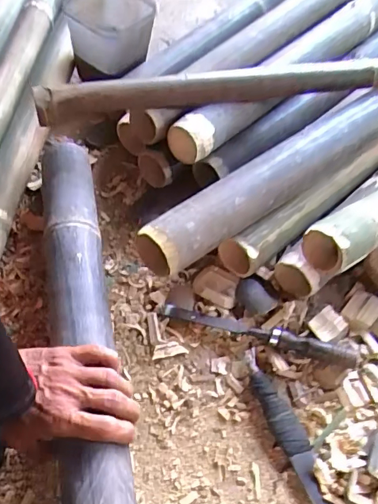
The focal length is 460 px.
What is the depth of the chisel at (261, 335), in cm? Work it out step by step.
Opposite edges: (159, 308), (361, 361)
Actual size ≈ 26.5 cm
Size in pixels = sqrt((361 - 159)^2 + (361 - 308)^2) = 209 px
Distance from the camera = focal length * actual size / size in pixels = 460 * 26.5 / 209 = 58.3 cm
